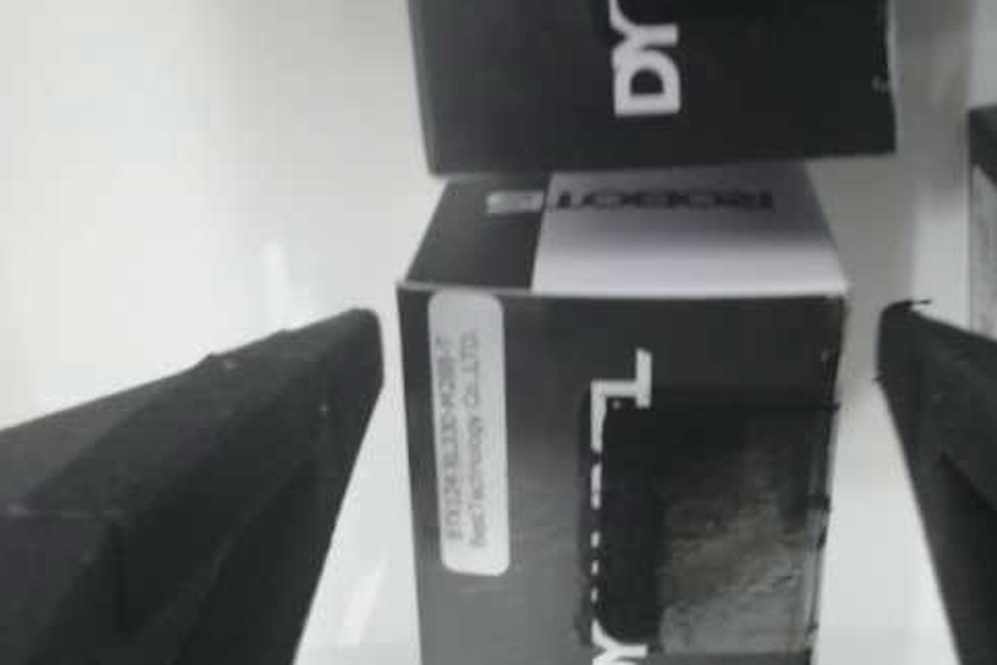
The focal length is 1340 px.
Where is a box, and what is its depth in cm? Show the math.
Pixel: (622, 337)
Edges: (411, 446), (828, 446)
Size in the image = 828 - 411 = 417 px
Actual size ~ 4.5 cm
Distance from the camera = focal length * actual size / size in the image = 1340 * 4.5 / 417 = 14.5 cm
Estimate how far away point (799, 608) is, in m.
0.152
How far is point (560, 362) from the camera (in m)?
0.141
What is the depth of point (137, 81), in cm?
18.9
